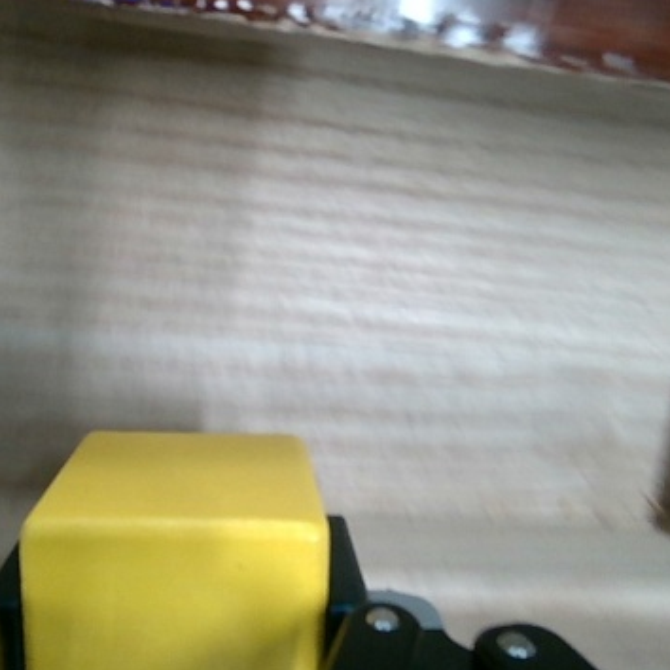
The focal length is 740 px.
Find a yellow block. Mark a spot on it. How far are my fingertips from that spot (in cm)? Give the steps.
Where the fingertips would meet: pixel (195, 555), depth ~ 16.4 cm
Yellow block: pixel (176, 549), depth ~ 11.7 cm
Forward = object depth - fingertip depth = 11.7 - 16.4 = -4.7 cm
Right of the fingertips ~ 0.0 cm
Down from the fingertips ~ -1.8 cm
Distance = sqrt(forward**2 + right**2 + down**2) = sqrt((-4.7)**2 + 0.0**2 + (-1.8)**2) = 5.0 cm
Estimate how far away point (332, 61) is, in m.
0.217
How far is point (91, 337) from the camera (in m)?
0.221
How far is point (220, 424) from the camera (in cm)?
22.9
